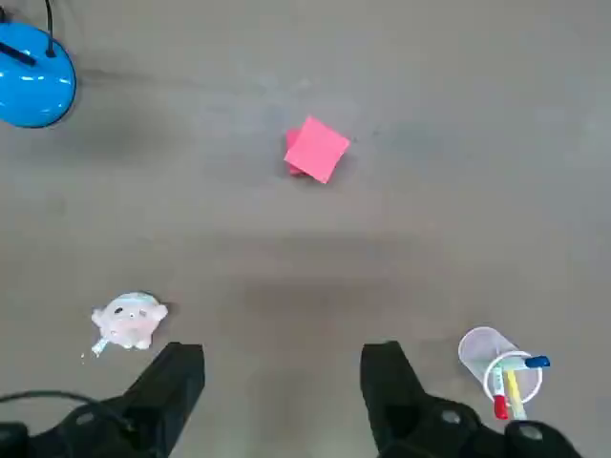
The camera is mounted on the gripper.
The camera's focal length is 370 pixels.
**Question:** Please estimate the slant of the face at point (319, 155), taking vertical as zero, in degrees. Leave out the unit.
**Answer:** 89

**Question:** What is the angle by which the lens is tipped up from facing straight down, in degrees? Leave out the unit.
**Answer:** 10

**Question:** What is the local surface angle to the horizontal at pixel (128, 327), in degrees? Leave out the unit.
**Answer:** 25

